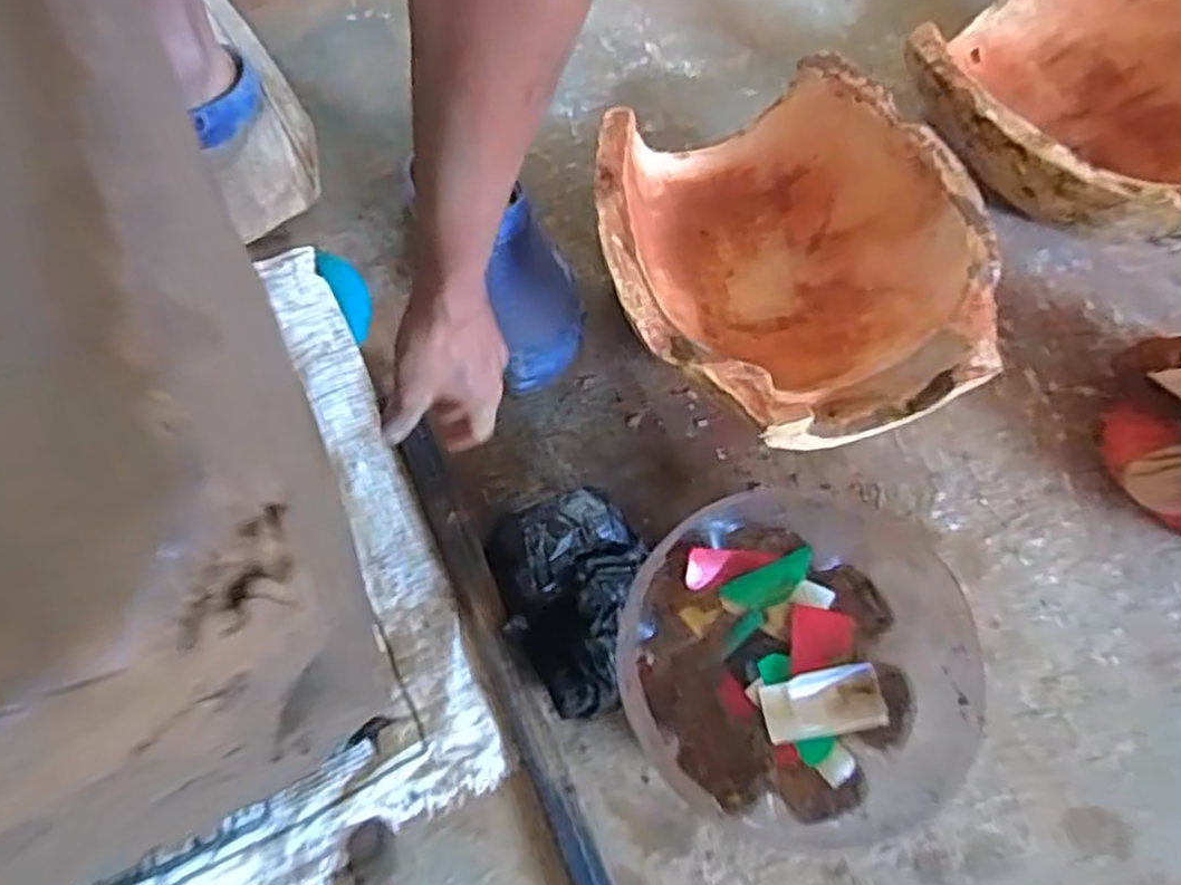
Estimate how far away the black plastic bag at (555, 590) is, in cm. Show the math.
Edges: (568, 490), (567, 720)
Real size ≈ 18.3 cm
Size in the image = √((568 - 567)² + (720 - 490)²) = 230 px
Focal length ≈ 820 px
Distance from the camera = focal length · real size / size in the image = 820 · 18.3 / 230 = 65.2 cm
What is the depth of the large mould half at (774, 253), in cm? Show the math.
Edges: (600, 248), (998, 248)
Real size ≈ 36.0 cm
Size in the image = 998 - 600 = 398 px
Distance from the camera = focal length · real size / size in the image = 820 · 36.0 / 398 = 74.2 cm
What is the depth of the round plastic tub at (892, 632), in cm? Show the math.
Edges: (616, 667), (984, 667)
Real size ≈ 28.5 cm
Size in the image = 984 - 616 = 368 px
Distance from the camera = focal length · real size / size in the image = 820 · 28.5 / 368 = 63.5 cm
